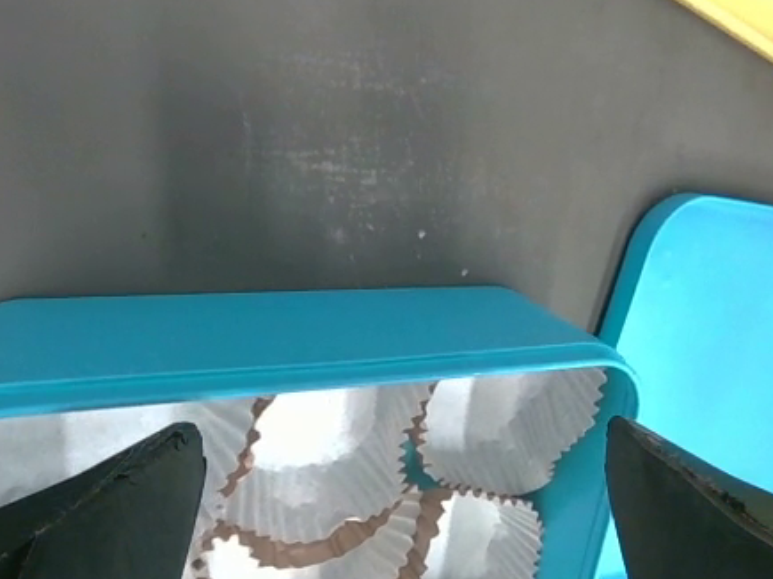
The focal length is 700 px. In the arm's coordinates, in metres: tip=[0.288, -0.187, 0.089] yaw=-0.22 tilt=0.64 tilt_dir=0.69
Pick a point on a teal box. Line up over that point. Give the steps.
Teal box: pixel (263, 329)
Going straight down, the gripper lands at: (303, 330)
Error right in the picture ≈ -0.018 m
Error up in the picture ≈ 0.012 m
Picture right, in the arm's axes = (cos(yaw), sin(yaw)) = (cos(-0.22), sin(-0.22)) = (0.976, -0.218)
Picture up, in the arm's axes = (-sin(yaw), cos(yaw)) = (0.218, 0.976)
Move = error right × picture right + error up × picture up = -0.018 × (0.976, -0.218) + 0.012 × (0.218, 0.976) = (-0.015, 0.016) m
Target = tip + move = (0.288, -0.187) + (-0.015, 0.016) = (0.273, -0.171) m
Distance to move = √((-0.015)² + 0.016²) = 0.022 m
Already lined up (within 0.02 m)? 0.022 ≥ 0.02, so no
